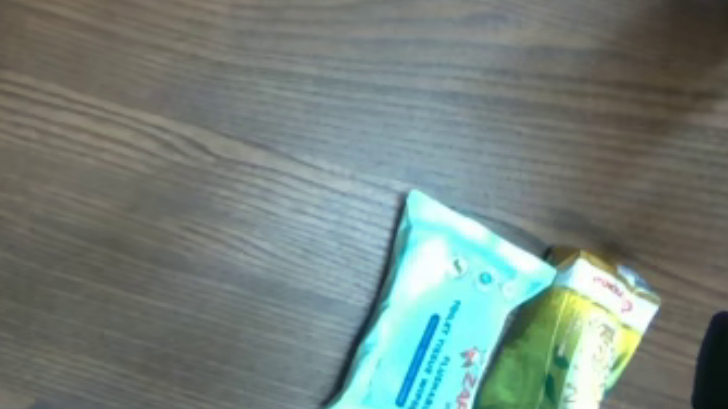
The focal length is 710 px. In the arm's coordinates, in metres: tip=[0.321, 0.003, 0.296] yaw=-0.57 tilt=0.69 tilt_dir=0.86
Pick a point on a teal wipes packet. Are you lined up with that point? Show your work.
Teal wipes packet: pixel (459, 281)
Spot straight below the gripper: (250, 288)
Error right in the picture ≈ 0.109 m
Error up in the picture ≈ 0.004 m
Picture right, in the arm's axes = (cos(yaw), sin(yaw)) = (cos(-0.57), sin(-0.57)) = (0.842, -0.540)
Picture up, in the arm's axes = (-sin(yaw), cos(yaw)) = (0.540, 0.842)
Move = error right × picture right + error up × picture up = 0.109 × (0.842, -0.540) + 0.004 × (0.540, 0.842) = (0.094, -0.055) m
Target = tip + move = (0.321, 0.003) + (0.094, -0.055) = (0.415, -0.052) m
Length of the move = √(0.094² + (-0.055)²) = 0.109 m
Lined up (within 0.02 m)? 0.109 ≥ 0.02, so no
